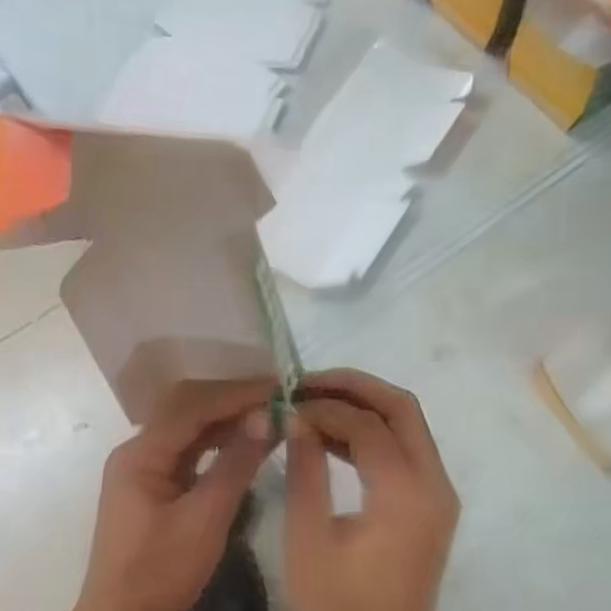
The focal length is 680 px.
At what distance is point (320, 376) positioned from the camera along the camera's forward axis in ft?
1.07

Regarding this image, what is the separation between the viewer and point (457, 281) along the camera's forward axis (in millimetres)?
668

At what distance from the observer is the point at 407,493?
28.9 cm

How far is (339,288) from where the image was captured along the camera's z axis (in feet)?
2.21

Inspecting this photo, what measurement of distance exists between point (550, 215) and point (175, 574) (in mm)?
550

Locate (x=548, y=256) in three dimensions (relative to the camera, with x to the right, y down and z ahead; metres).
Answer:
(0.241, -0.049, 0.674)

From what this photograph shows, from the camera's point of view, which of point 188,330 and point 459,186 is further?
point 459,186

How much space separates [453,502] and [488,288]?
39.9 cm

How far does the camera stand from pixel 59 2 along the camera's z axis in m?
0.83

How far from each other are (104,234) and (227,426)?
0.381 ft

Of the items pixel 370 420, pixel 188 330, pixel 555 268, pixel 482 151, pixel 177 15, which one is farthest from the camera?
pixel 177 15

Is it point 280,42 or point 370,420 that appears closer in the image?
point 370,420

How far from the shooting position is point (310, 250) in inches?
27.28

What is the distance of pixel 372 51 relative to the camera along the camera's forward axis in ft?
2.53

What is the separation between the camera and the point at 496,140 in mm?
737

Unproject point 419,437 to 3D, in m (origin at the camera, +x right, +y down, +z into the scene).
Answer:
(0.051, 0.059, 0.304)

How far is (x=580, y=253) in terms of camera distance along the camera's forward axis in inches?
26.57

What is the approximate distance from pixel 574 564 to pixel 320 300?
326 mm

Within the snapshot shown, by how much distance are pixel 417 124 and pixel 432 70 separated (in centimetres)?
7.4

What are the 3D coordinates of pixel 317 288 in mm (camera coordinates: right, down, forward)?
(12, -17, 678)

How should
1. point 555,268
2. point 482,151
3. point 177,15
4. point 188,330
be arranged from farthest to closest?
1. point 177,15
2. point 482,151
3. point 555,268
4. point 188,330

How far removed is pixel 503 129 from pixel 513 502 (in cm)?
39.3

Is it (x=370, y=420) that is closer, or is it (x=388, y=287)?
(x=370, y=420)
